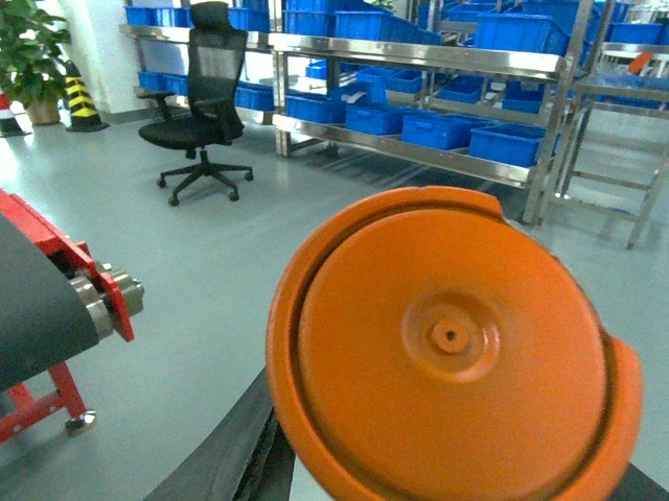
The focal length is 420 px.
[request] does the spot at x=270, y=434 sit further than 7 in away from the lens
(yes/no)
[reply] No.
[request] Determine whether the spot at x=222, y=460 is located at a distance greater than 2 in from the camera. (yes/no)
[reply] Yes.
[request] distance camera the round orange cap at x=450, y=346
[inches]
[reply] 2.8
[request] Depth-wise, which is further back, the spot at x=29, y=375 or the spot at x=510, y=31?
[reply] spot at x=510, y=31
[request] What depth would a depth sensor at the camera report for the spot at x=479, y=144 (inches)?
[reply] 92.2
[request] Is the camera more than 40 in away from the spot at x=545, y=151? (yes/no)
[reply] Yes.
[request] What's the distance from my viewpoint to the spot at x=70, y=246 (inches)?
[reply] 23.0
